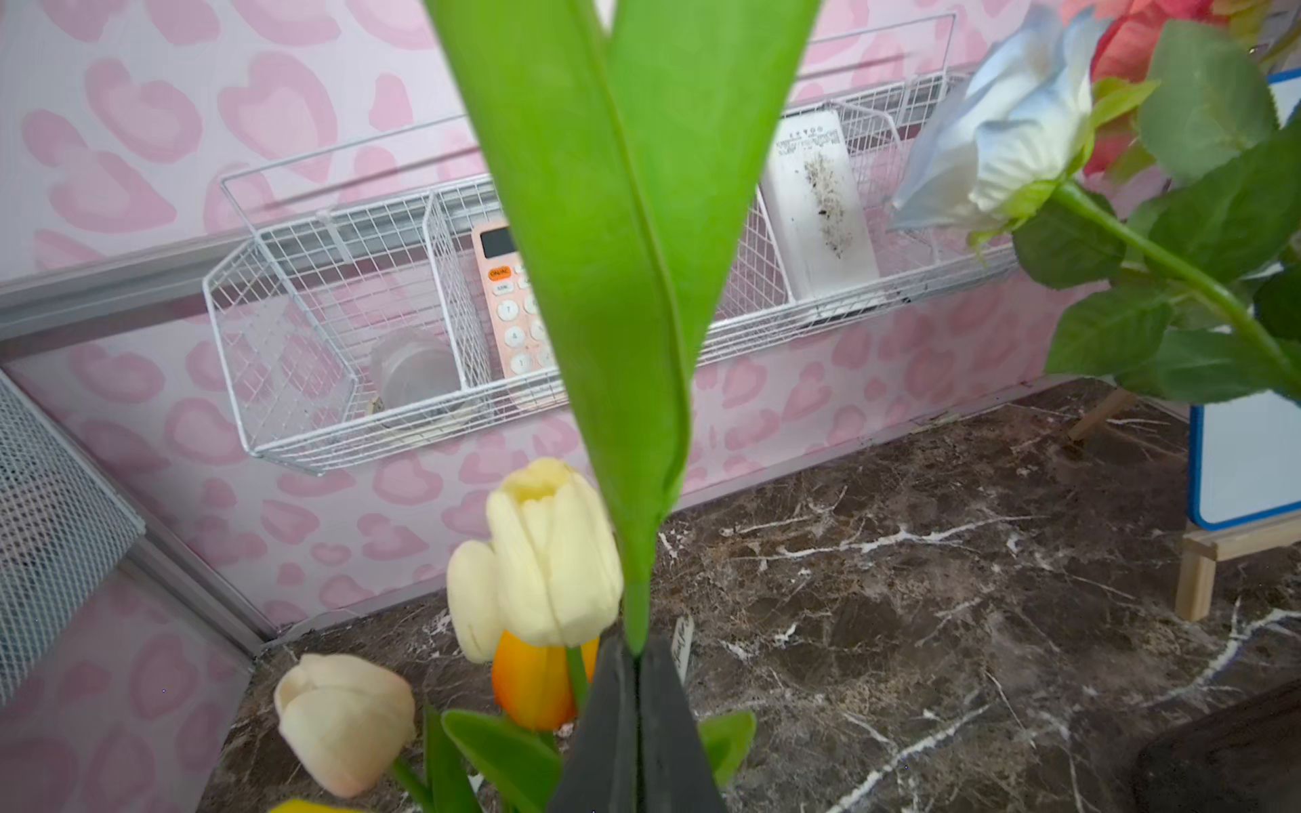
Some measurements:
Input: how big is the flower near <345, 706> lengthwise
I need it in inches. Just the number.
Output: 1.7
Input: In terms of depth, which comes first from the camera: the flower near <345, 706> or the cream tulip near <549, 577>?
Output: cream tulip
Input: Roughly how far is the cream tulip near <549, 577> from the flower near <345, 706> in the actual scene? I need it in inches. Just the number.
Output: 3.9
